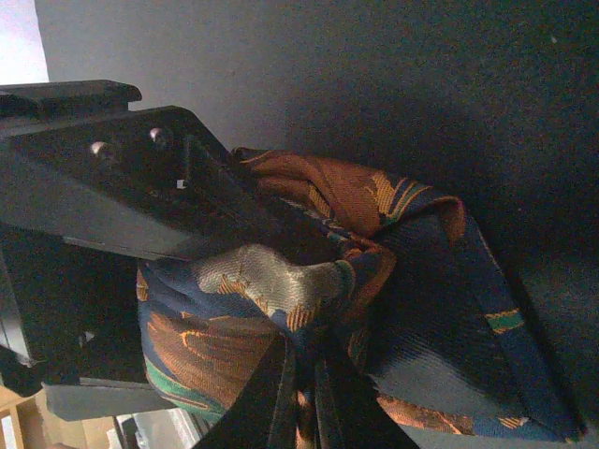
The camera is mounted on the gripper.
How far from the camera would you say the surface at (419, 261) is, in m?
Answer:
0.10 meters.
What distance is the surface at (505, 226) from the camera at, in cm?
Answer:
8 centimeters.
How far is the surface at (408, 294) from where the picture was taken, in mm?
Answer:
101 millimeters.
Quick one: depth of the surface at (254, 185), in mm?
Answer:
111 millimeters.
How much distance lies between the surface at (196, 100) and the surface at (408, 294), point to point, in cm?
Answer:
14 centimeters.
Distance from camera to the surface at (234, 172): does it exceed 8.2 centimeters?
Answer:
Yes.
